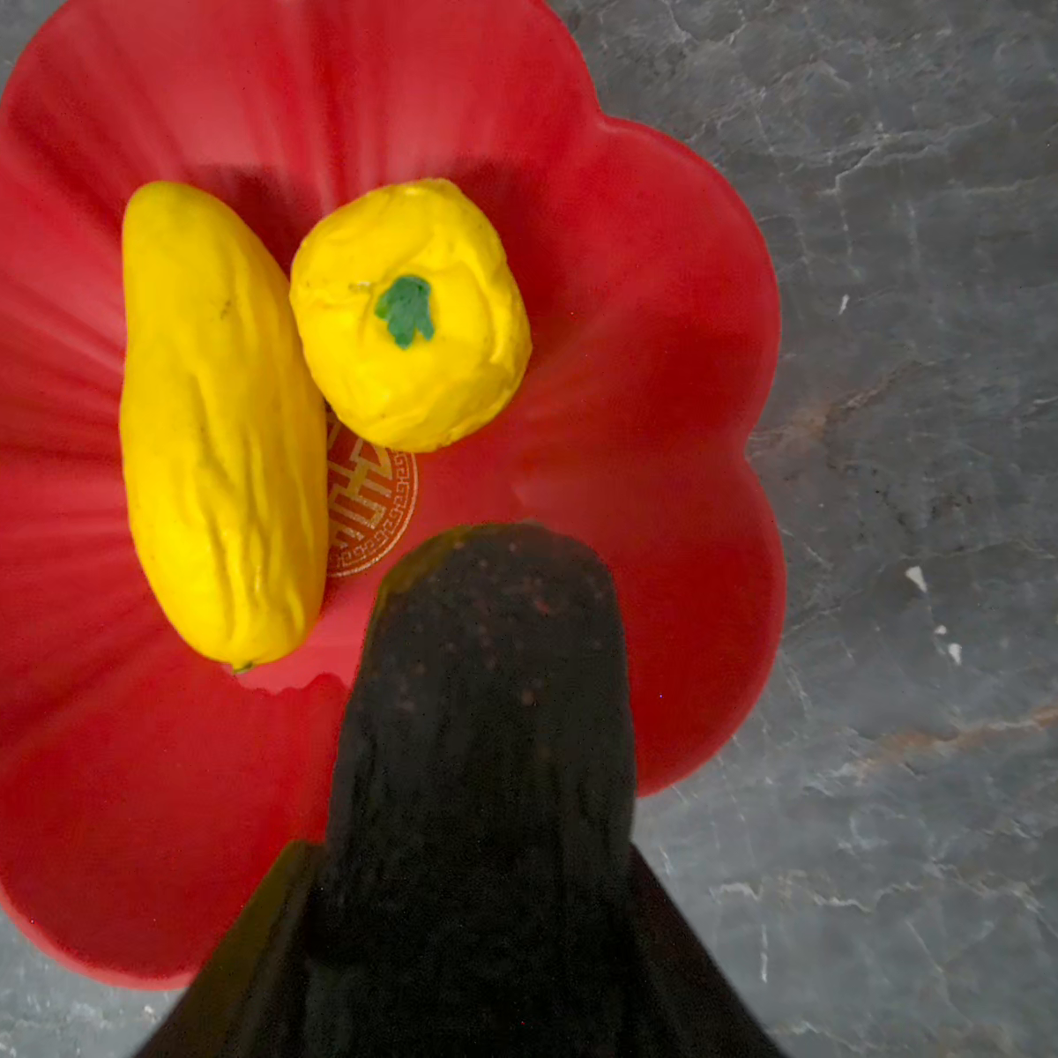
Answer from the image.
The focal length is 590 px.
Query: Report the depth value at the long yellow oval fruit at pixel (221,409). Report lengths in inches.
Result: 5.9 in
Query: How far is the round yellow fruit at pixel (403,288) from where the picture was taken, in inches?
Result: 5.3 in
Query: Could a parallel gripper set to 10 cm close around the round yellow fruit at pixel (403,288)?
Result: yes
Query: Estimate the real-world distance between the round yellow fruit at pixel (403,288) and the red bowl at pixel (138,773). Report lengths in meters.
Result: 0.150 m
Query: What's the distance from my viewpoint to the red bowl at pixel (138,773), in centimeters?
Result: 17.5 cm
